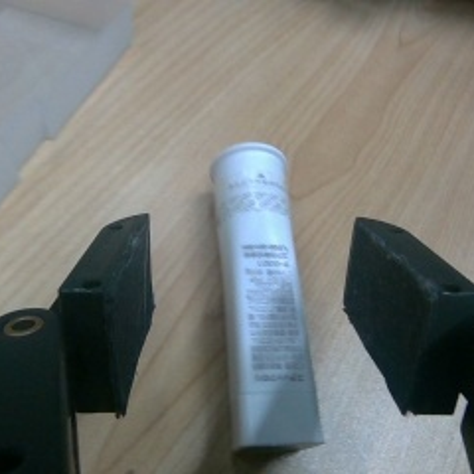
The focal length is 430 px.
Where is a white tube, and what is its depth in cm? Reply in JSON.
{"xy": [271, 368], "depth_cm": 10.7}
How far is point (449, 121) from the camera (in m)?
0.20
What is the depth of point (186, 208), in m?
0.16
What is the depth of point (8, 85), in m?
0.18
